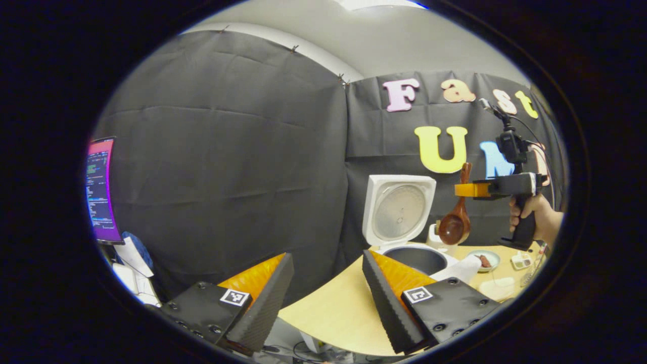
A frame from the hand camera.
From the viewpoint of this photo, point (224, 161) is 611 mm away.
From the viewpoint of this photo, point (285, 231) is 874 mm away.
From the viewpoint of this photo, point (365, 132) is 1189 mm away.
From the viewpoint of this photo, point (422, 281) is 76 mm away.
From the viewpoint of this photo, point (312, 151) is 1009 mm away.
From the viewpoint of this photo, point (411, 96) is 924 mm away.
